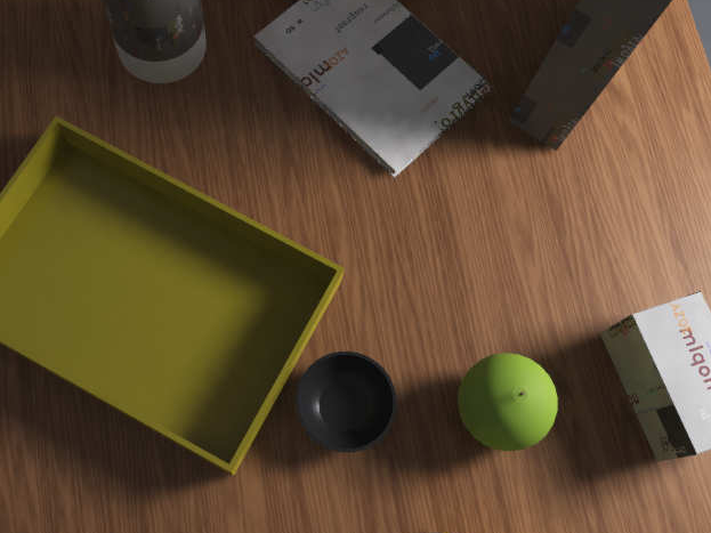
The range from the camera to the tray at (140, 292) is 74.1 cm.
Checking point (339, 446) against the book at (373, 69), the one with less depth is point (339, 446).
In this image, the depth of point (215, 289) is roughly 74.9 cm.
Given the box at (681, 378) and point (329, 99), the farther one from the lens is point (329, 99).
The real-world distance between point (215, 289) and the bowl at (346, 402) is approximately 15.5 cm.
The distance between the lens and point (501, 159) is 82.1 cm.
